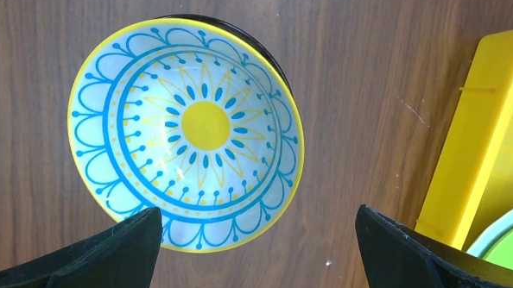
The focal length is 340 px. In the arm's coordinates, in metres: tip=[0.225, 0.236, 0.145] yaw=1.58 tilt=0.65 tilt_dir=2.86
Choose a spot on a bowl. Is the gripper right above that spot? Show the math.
Bowl: at (186, 124)
Going straight down, the gripper lands at: (235, 174)
Error right in the picture ≈ -0.030 m
Error up in the picture ≈ 0.030 m
Picture right, in the arm's axes = (cos(yaw), sin(yaw)) = (cos(1.58), sin(1.58)) = (-0.009, 1.000)
Picture up, in the arm's axes = (-sin(yaw), cos(yaw)) = (-1.000, -0.009)
Move = error right × picture right + error up × picture up = -0.030 × (-0.009, 1.000) + 0.030 × (-1.000, -0.009) = (-0.030, -0.030) m
Goal = tip + move = (0.225, 0.236) + (-0.030, -0.030) = (0.195, 0.206) m
Length of the move = √((-0.030)² + (-0.030)²) = 0.042 m
Lined up (within 0.02 m)? 0.042 ≥ 0.02, so no
